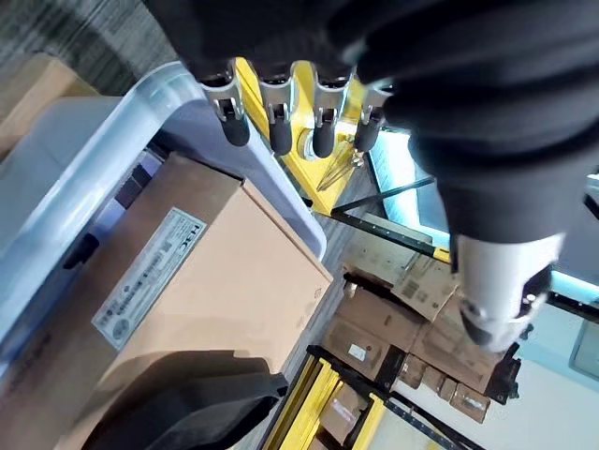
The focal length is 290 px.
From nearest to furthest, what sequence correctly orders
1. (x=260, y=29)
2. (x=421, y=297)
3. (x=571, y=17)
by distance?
(x=571, y=17) → (x=260, y=29) → (x=421, y=297)

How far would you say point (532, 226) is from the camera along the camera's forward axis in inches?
2.39

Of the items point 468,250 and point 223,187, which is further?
point 223,187

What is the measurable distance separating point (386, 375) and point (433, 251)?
1.17 meters

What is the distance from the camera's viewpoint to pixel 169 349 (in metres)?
0.28

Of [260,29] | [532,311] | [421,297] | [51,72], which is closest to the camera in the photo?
[260,29]

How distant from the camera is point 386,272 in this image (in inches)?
64.37

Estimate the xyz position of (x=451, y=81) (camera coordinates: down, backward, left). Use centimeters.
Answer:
(-2.5, -4.6, -2.3)

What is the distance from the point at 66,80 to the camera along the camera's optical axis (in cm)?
45.0

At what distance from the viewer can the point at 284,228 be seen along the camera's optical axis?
346 mm

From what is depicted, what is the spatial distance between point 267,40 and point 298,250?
1.086 ft

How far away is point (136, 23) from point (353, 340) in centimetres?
187.4

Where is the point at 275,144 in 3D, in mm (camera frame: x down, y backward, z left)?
(-63, -191, 19)

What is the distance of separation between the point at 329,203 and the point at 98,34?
708 millimetres

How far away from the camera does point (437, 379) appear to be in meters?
1.79

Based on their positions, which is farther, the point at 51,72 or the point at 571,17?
the point at 51,72

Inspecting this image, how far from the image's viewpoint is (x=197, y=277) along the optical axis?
0.917 ft

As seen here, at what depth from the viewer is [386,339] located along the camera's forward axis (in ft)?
6.13

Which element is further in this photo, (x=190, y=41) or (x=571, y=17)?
(x=190, y=41)

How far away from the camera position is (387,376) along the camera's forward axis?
1.80 m

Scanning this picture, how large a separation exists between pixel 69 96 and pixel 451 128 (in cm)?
57.0

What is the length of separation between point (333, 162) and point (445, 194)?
88.6 centimetres

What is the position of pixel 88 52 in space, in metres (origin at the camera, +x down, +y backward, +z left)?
(-0.346, -0.535, 0.400)
